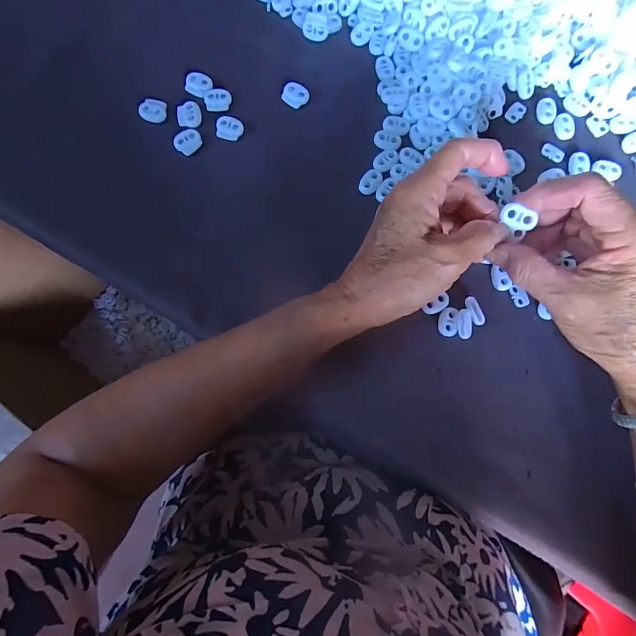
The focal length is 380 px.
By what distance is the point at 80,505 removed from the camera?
0.750ft

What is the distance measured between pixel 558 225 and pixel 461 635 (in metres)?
0.259

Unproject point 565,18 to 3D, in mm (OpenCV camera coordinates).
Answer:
(216, -262, 335)

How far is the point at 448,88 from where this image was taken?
1.029 ft

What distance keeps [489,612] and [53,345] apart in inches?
33.08

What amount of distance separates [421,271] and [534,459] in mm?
176

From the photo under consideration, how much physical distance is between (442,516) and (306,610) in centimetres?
13.1

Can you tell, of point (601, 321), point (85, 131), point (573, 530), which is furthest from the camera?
point (85, 131)

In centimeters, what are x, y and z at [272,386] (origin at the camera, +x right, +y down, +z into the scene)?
(-3.0, 4.5, 25.1)

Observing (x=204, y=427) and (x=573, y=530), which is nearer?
(x=204, y=427)

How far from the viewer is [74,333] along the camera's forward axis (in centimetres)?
80.9

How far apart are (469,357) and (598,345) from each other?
0.083m

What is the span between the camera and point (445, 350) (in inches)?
11.49

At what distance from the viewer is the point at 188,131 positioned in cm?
31.8

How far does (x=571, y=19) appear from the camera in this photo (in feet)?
1.097

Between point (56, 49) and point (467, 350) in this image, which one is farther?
point (56, 49)

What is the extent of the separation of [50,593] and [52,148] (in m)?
0.300

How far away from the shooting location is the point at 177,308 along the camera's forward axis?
0.971ft

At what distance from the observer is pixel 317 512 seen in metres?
0.268

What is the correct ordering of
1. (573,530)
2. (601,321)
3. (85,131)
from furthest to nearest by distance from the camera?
(85,131), (573,530), (601,321)

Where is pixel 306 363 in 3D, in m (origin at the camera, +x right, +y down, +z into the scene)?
(-0.008, 0.029, 0.248)

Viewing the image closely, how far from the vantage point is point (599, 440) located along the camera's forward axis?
276mm

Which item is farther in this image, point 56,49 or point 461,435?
point 56,49
